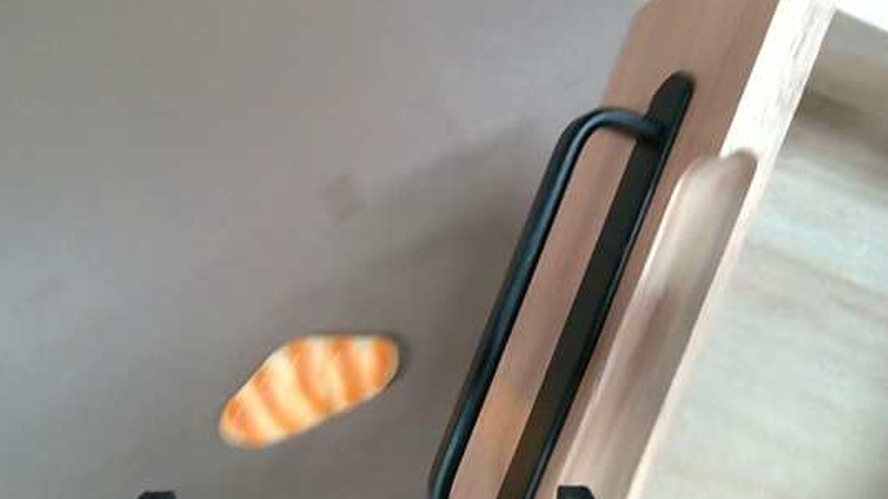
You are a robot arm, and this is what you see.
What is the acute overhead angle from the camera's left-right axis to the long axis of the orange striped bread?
Approx. 25 degrees
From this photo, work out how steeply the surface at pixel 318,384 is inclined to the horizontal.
Approx. 10 degrees
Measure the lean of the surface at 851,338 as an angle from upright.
Approx. 85 degrees
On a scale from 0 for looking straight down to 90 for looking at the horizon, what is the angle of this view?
Approx. 8 degrees
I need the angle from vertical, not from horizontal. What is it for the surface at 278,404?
Approx. 77 degrees
